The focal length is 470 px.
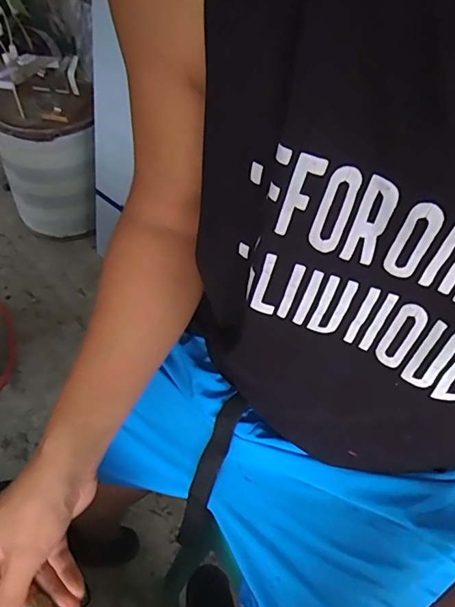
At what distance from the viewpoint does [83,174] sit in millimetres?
1675

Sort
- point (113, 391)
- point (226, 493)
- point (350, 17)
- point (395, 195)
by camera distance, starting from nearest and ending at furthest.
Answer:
point (350, 17) < point (395, 195) < point (113, 391) < point (226, 493)

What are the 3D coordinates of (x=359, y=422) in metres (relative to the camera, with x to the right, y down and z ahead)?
(0.095, 0.085, 0.340)

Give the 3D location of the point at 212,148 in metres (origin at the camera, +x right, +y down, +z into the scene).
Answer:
(-0.009, -0.091, 0.278)

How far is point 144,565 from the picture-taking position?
43.26 inches

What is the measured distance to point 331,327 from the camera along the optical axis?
0.302 meters

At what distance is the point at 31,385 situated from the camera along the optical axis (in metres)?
1.388

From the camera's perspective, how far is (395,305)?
280 millimetres

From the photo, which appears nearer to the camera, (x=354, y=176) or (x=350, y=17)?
(x=350, y=17)

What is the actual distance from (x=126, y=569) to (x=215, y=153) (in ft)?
3.611

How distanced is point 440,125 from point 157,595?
117.4cm

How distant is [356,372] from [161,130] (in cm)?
20.9

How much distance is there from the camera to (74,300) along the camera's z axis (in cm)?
165.1

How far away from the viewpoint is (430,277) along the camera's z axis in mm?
257

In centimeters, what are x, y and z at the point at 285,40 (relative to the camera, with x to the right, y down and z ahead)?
(2.5, -11.6, 21.1)

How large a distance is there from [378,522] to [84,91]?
5.793 feet

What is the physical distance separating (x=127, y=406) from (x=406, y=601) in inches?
11.19

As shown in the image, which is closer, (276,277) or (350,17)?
(350,17)

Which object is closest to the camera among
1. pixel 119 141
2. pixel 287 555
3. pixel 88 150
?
pixel 287 555

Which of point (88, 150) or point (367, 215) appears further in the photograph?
point (88, 150)

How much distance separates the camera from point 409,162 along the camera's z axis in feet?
0.730

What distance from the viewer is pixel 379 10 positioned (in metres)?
0.187

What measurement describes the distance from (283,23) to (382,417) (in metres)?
0.246
